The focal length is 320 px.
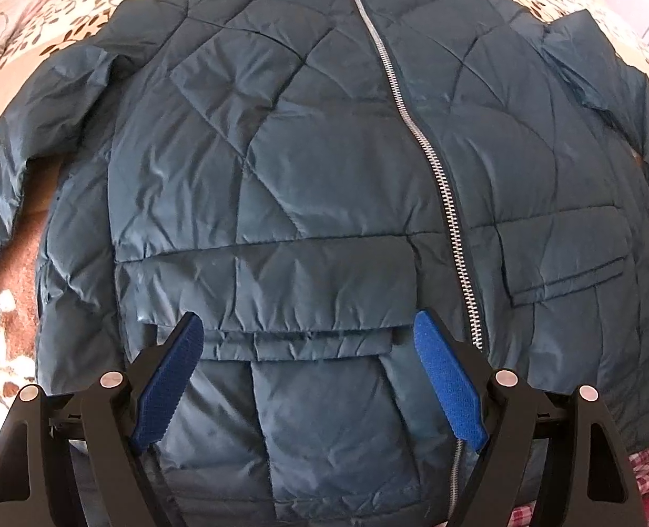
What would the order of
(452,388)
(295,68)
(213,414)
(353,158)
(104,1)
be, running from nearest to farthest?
(452,388)
(213,414)
(353,158)
(295,68)
(104,1)

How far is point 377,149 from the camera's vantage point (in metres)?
0.172

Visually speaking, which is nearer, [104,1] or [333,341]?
[333,341]

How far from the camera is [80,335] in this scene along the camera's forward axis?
144mm

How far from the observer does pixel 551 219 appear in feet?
0.594

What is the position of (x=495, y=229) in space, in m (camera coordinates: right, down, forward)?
(0.106, -0.019, 0.179)

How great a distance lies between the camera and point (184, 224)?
0.536 ft

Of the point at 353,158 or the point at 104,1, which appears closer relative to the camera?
the point at 353,158

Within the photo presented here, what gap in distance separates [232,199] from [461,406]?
0.145 meters

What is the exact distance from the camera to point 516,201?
18.2 cm

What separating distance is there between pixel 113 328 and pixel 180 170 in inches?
4.07

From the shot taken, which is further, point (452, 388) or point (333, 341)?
point (333, 341)

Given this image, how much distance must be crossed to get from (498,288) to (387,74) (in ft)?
0.575

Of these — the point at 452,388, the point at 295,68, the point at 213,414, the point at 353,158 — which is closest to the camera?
the point at 452,388

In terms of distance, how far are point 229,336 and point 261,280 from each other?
33 mm

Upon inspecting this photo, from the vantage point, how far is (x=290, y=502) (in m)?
0.148

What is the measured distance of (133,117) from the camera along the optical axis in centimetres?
17.9

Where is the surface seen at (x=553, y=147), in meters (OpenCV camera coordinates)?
(0.185, -0.087, 0.197)

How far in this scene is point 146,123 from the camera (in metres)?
0.177

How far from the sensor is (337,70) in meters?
0.211

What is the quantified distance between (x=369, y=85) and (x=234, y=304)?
0.589 ft

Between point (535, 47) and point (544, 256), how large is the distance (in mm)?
254

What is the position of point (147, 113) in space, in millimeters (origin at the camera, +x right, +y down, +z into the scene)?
(-122, -102, 180)
